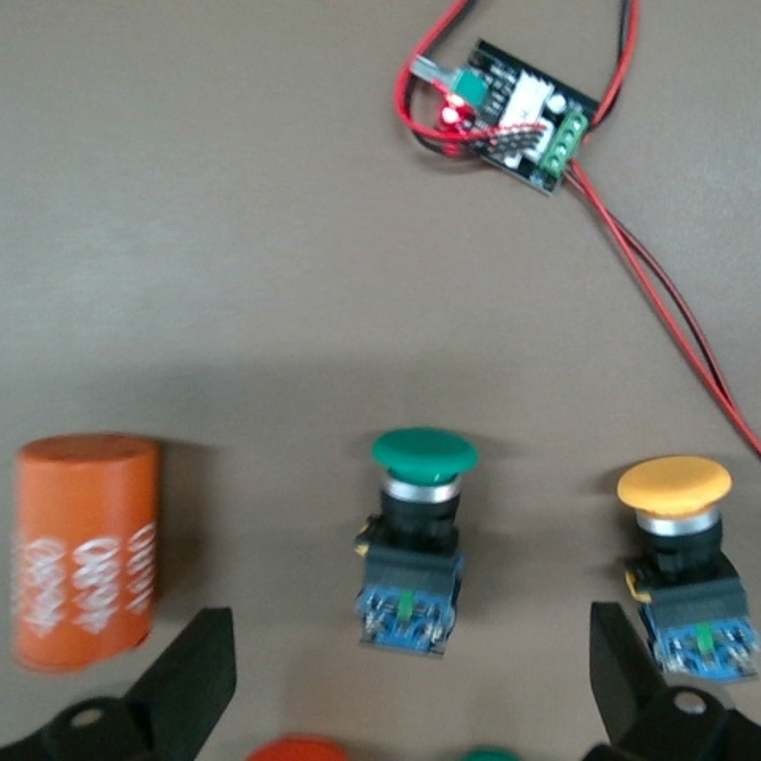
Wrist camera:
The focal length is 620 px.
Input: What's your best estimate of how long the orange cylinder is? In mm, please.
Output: close to 87 mm
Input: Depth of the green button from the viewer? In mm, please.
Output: That's 222 mm.
